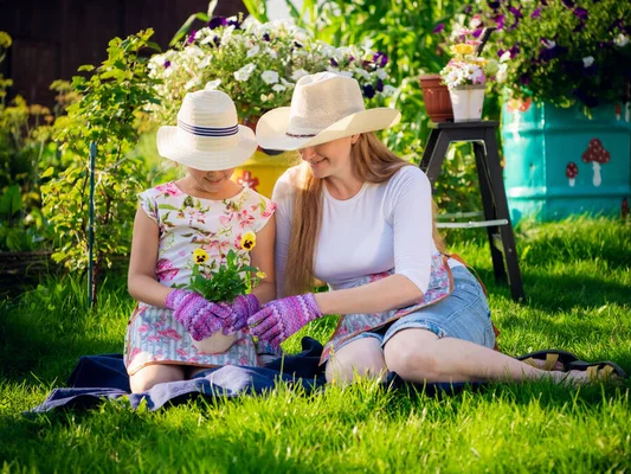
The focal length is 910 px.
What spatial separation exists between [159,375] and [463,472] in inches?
43.8

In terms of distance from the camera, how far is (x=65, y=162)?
17.5ft

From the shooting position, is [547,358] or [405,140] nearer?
[547,358]

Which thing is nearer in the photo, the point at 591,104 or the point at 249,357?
the point at 249,357

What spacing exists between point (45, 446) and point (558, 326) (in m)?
2.11

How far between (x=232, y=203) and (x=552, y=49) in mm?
2819

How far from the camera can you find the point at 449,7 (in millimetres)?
6487

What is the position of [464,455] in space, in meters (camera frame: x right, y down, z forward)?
(0.33, 0.49, 2.04)

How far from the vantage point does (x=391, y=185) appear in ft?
9.49

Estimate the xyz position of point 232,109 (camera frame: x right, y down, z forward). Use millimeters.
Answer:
(-269, -414, 2975)

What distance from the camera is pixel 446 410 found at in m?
2.39

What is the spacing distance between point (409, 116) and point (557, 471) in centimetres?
433

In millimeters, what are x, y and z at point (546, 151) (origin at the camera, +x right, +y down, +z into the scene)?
(1403, -522, 5534)

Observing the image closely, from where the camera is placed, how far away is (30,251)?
4.45 metres

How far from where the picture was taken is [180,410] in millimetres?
2443

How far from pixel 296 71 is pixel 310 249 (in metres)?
1.74

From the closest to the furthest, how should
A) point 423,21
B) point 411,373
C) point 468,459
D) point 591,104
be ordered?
1. point 468,459
2. point 411,373
3. point 591,104
4. point 423,21

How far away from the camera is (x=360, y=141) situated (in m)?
2.93

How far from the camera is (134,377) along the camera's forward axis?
277cm

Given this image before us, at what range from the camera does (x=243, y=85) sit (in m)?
4.44

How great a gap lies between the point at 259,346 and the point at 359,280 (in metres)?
0.43

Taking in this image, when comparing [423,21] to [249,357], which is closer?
[249,357]

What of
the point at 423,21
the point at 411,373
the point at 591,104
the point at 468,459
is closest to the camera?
the point at 468,459
